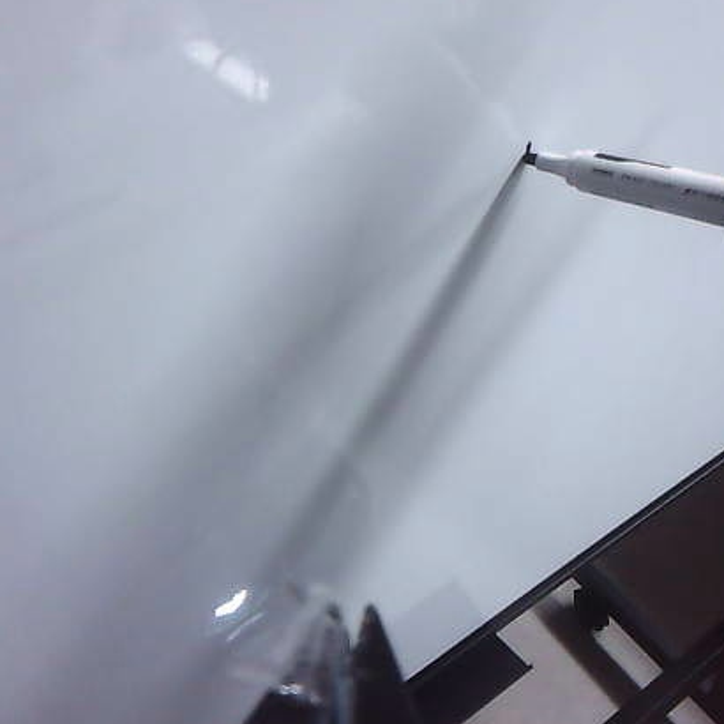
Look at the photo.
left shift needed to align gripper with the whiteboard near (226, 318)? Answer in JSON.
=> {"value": true}
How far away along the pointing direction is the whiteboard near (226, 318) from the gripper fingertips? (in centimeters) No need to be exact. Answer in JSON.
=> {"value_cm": 17}
